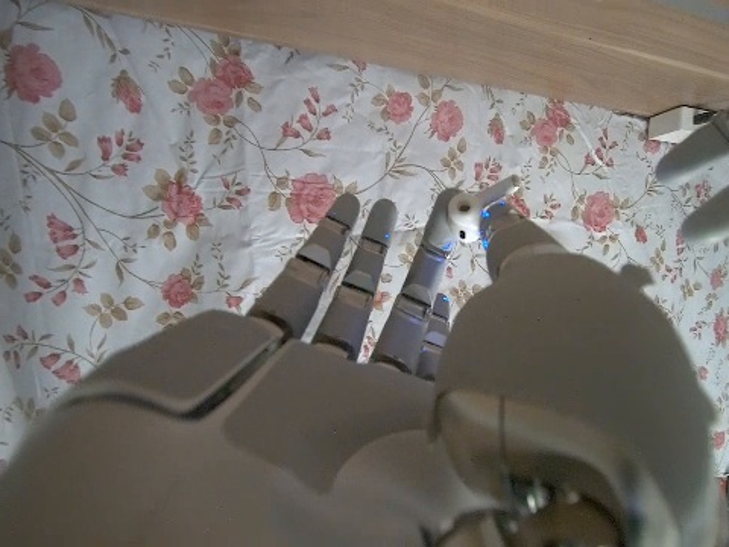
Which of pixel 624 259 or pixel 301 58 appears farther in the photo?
pixel 624 259

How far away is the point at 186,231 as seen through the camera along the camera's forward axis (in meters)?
0.588

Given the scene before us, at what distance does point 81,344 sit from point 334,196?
0.433m

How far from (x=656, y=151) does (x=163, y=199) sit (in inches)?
38.32

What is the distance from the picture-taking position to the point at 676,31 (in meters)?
0.407

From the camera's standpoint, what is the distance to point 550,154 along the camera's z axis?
2.075 ft

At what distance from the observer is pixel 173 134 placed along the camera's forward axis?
1.864 feet

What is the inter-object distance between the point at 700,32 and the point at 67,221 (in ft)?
2.997

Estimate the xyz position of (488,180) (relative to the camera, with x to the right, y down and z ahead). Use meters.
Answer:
(0.240, -0.165, 0.622)

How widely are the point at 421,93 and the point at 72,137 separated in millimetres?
517

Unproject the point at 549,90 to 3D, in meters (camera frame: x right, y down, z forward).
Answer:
(0.347, -0.316, 0.595)

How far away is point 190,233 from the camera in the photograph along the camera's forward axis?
1.935 feet

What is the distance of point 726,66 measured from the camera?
1.534 feet

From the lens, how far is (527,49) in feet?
1.589

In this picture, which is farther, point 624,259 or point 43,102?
point 624,259

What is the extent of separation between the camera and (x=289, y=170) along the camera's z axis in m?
0.586

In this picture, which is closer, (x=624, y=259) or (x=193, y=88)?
(x=193, y=88)

